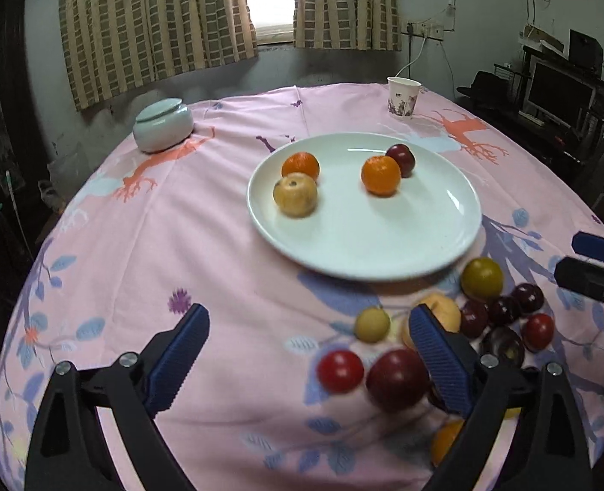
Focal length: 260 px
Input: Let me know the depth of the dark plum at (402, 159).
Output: Approx. 29.6 cm.
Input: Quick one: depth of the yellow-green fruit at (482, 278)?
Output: Approx. 17.7 cm.
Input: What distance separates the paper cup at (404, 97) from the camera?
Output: Approx. 43.4 cm.
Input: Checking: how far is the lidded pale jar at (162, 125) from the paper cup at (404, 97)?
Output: Approx. 48.0 cm.
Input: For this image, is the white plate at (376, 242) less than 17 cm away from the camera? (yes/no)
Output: No.
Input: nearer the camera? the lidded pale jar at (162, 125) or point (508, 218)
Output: Point (508, 218).
